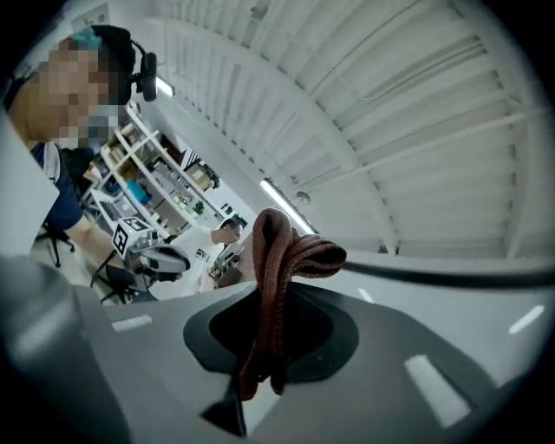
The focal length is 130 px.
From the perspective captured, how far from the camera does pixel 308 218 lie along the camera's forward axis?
2544mm

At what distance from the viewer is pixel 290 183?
2.123 meters

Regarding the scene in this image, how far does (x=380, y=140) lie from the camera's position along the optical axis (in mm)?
809

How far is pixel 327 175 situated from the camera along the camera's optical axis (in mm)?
1506

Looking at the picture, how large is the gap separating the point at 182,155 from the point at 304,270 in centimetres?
448.2

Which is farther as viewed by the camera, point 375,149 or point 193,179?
point 193,179

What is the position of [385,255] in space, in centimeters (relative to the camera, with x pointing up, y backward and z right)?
(-48.0, -141.1, 152.2)

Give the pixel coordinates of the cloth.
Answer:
(280,259)

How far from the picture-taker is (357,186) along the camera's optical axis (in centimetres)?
113.0

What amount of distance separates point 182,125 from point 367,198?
3.821 metres

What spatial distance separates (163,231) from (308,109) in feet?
7.816

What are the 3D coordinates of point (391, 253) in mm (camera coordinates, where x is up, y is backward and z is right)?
(-447, -1348, 1568)

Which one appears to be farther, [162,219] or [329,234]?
[329,234]

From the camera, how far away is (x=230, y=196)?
3047mm

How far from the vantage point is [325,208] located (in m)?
1.957

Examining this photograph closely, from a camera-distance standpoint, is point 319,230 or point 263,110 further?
point 319,230

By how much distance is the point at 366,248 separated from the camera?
179.5 cm

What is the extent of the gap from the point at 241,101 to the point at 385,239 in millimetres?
2572
